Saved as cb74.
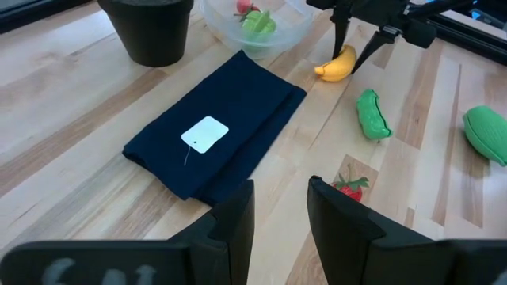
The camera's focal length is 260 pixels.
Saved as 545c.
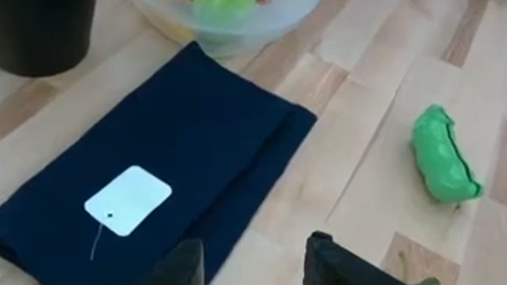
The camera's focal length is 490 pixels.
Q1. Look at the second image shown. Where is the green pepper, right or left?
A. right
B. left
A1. A

